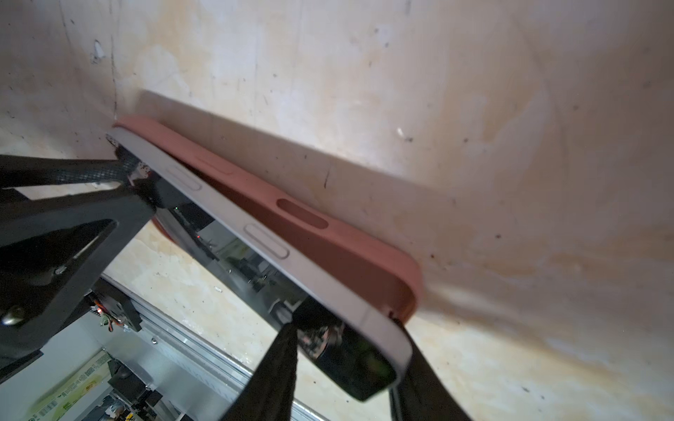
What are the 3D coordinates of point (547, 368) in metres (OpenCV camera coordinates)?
(0.075, 0.056, 0.086)

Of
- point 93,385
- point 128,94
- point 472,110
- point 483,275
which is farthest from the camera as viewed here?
point 93,385

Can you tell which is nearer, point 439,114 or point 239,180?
point 439,114

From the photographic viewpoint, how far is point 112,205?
0.10 m

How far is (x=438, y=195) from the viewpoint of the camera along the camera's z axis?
0.238ft

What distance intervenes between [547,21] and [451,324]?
93 mm

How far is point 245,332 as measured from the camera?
19.2 centimetres

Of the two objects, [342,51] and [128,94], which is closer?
[342,51]

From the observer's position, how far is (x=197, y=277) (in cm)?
18.0

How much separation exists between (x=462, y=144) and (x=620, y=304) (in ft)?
0.20

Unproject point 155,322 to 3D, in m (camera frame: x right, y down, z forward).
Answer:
(-0.235, 0.139, 0.297)

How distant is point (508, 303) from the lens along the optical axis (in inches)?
3.16

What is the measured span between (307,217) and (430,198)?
0.145ft

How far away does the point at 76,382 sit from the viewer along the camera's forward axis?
0.65 meters

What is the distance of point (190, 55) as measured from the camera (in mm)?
86

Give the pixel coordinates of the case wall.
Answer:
[328, 247]

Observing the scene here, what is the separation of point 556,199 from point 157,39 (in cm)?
14.1

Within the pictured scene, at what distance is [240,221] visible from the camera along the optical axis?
0.245 feet
